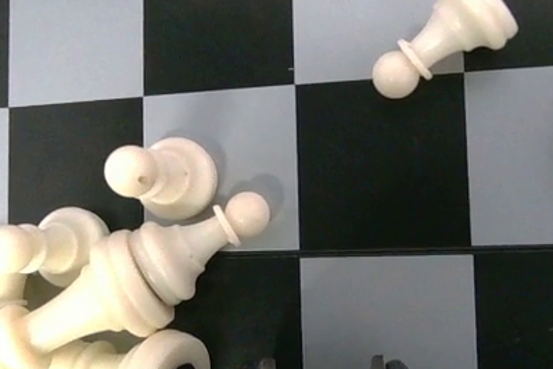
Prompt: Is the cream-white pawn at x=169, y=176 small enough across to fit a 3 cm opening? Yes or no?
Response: yes

